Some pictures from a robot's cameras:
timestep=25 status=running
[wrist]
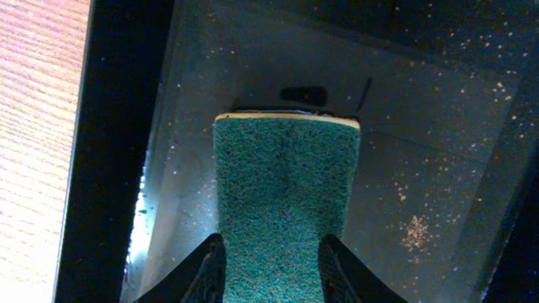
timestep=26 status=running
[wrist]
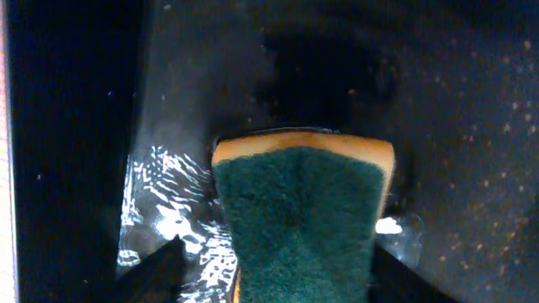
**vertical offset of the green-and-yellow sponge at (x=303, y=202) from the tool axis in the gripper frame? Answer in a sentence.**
In the wrist camera image, the vertical offset of the green-and-yellow sponge at (x=303, y=202) from the gripper's pointing line is 0.027 metres up.

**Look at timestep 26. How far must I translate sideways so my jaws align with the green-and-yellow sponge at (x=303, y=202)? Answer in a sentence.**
To be in line with the green-and-yellow sponge at (x=303, y=202), the fingertips should slide 0.010 metres right.

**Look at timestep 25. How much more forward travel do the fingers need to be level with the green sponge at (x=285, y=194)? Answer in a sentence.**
Along the tool axis, the green sponge at (x=285, y=194) sits beyond the tool tip by 0.011 metres.

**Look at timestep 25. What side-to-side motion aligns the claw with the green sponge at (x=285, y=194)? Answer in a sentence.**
For the fingers to line up with the green sponge at (x=285, y=194), the hand should shift 0.006 metres right.

